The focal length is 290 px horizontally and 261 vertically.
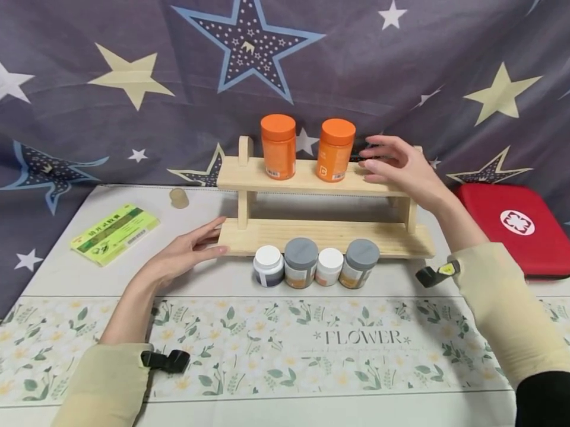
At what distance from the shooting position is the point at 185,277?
53.0cm

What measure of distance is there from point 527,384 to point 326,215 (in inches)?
16.53

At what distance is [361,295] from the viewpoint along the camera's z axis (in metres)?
0.49

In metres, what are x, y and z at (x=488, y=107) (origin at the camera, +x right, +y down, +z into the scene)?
(0.361, -0.211, 0.467)

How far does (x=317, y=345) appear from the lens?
443 mm

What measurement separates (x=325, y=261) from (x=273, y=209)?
0.681 ft

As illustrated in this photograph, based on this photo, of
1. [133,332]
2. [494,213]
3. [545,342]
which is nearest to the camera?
[545,342]

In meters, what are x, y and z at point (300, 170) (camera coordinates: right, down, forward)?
(0.028, -0.085, 0.514)

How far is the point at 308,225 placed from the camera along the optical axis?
0.55 m

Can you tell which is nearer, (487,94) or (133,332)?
(133,332)

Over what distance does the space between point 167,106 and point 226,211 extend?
240 mm

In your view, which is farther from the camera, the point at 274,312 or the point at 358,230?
the point at 358,230

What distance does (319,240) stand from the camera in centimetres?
51.9

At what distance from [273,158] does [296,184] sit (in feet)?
0.21

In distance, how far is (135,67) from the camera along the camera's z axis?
0.47 m

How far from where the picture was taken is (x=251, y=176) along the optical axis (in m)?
0.51

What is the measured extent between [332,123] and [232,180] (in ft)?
0.64

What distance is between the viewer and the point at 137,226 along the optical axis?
23.03 inches

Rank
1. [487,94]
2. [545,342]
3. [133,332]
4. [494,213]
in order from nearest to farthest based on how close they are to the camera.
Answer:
[545,342] < [133,332] < [487,94] < [494,213]

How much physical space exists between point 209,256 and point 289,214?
19.0 centimetres

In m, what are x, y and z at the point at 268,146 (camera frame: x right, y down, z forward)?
(-0.024, -0.115, 0.448)

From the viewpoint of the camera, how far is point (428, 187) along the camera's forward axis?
383 millimetres
